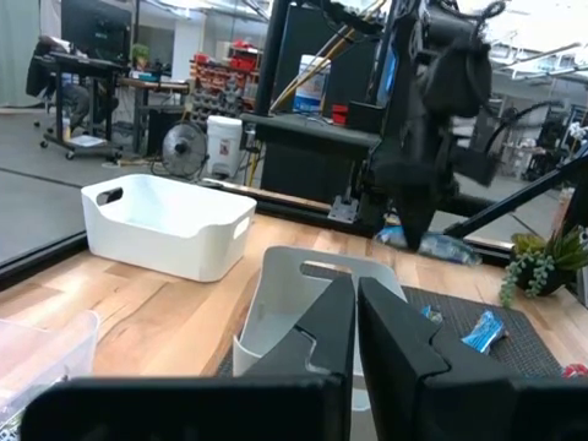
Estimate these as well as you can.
The point at <347, 288> — depth? Answer in a sentence.
Seen from the camera, the point at <347, 288> lies at a depth of 96 mm.
Of the point at <337, 245> and the point at <480, 304>, which has the smaller depth? Answer in a sentence.
The point at <337, 245> and the point at <480, 304> differ in depth, and the closer of them is the point at <480, 304>.
Depth reading at the point at <489, 341>? Answer in a sentence.
Seen from the camera, the point at <489, 341> lies at a depth of 533 mm.
Give the 3D distance separating the point at <347, 288> and the point at <480, 304>. Answer in a sentence.
Between the point at <347, 288> and the point at <480, 304>, the distance is 672 mm.
Which of the point at <576, 265> and the point at <208, 327> is at the greater distance from the camera? Answer in a sentence.
Comparing the point at <576, 265> with the point at <208, 327>, the object at greater depth is the point at <576, 265>.
